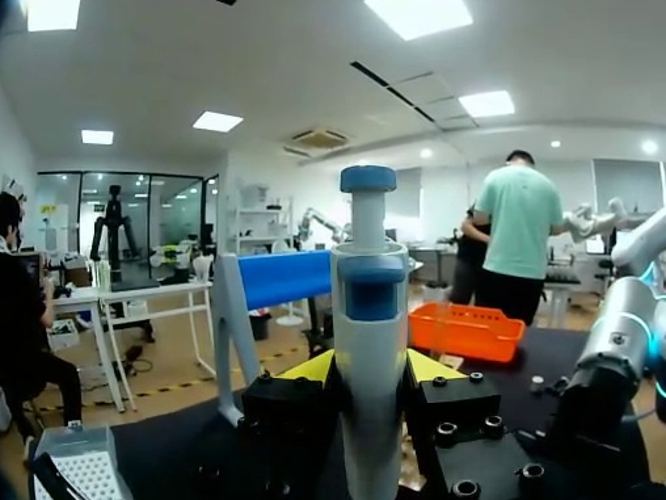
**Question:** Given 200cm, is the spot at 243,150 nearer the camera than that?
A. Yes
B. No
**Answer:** B.

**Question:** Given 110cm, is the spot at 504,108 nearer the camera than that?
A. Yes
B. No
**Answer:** B.

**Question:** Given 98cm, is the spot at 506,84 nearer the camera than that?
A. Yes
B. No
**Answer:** B.

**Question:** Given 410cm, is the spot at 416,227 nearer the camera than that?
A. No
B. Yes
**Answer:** A.

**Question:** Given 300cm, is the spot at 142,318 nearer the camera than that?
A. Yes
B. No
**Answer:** A.

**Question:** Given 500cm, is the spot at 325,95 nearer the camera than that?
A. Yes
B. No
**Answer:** A.

